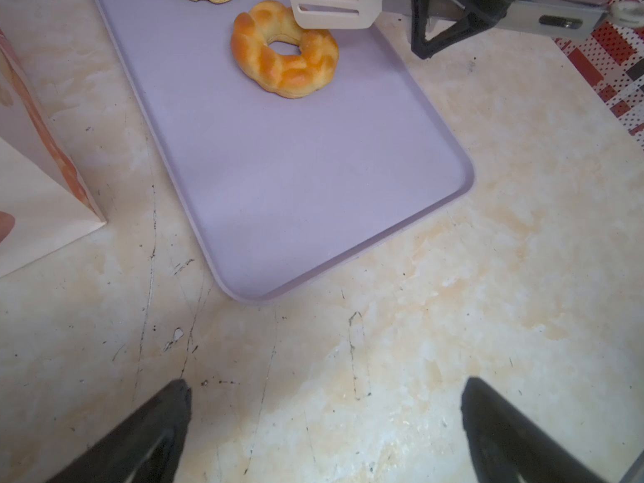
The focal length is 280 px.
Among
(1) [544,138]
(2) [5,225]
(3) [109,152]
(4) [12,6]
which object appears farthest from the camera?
(1) [544,138]

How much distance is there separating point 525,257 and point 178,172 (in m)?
0.33

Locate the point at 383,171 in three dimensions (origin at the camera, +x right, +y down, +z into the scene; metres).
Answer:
(0.060, -0.064, 0.270)

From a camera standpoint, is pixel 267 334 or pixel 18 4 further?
pixel 18 4

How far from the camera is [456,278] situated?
0.25 meters

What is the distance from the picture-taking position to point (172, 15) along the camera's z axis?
27.9 centimetres

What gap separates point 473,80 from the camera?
1.154ft

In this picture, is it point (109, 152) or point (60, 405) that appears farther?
point (109, 152)

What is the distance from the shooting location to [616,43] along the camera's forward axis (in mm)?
417

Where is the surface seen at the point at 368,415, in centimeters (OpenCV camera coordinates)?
(3.3, 11.5, 20.1)

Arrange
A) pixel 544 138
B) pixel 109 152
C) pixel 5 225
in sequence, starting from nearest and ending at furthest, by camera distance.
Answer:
pixel 5 225 → pixel 109 152 → pixel 544 138

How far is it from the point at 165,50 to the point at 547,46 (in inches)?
20.90

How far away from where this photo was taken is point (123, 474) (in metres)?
0.07

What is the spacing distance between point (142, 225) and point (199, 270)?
0.05m

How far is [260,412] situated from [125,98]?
261mm

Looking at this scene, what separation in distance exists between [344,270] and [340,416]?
0.322ft

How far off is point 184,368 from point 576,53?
2.287 ft

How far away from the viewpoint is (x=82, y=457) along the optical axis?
66mm

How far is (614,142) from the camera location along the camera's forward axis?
37.4cm

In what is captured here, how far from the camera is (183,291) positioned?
20.2cm

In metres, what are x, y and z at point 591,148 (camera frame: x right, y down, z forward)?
(0.354, -0.115, 0.359)

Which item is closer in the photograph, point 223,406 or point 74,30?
point 223,406

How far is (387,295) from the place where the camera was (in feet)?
0.77
